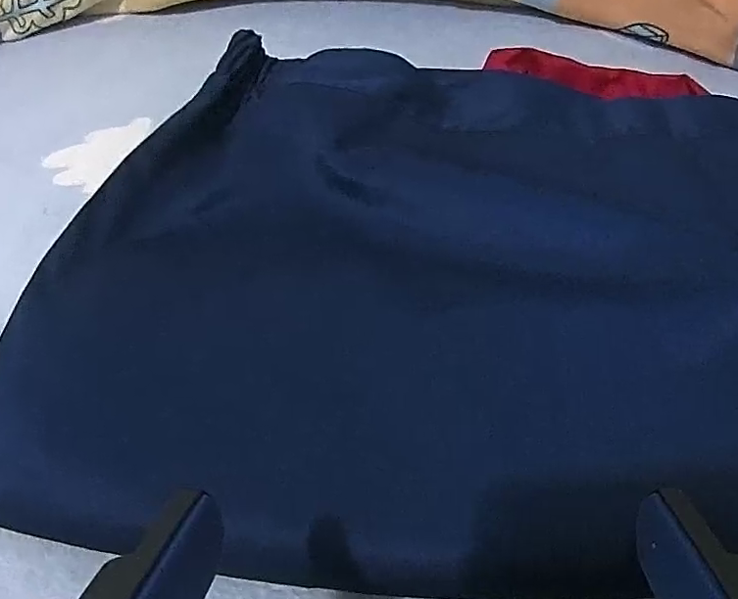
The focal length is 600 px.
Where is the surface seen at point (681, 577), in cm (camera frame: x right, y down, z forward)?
(5.0, 4.5, 8.0)

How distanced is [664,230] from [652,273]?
35 millimetres

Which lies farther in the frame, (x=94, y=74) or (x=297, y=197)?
(x=94, y=74)

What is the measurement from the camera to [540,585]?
0.161m

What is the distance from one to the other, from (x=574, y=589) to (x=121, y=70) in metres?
0.476

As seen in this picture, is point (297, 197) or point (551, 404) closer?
point (551, 404)

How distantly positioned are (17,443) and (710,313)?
27.0 centimetres

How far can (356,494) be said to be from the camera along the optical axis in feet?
0.585

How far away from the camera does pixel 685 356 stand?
201mm

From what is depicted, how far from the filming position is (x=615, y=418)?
18.7cm

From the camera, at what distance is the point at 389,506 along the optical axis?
17.5cm

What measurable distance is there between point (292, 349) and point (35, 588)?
13.1 centimetres

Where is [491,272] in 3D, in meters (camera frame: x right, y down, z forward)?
(0.049, -0.011, 0.238)

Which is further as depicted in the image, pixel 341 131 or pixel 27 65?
pixel 27 65

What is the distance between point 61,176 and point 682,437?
36.3 centimetres

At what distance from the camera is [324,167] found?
0.282 meters

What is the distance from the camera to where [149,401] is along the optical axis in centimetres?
20.3

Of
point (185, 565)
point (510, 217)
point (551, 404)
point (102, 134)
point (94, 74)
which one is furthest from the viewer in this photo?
point (94, 74)

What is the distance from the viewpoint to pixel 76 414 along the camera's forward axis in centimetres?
19.9

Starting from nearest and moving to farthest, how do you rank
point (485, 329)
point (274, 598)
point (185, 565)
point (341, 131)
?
point (185, 565)
point (274, 598)
point (485, 329)
point (341, 131)

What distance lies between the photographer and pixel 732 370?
19.4 cm

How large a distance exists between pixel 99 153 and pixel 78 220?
0.374 feet

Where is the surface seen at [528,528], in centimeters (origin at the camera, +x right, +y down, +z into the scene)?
(4.7, 6.9, 16.8)
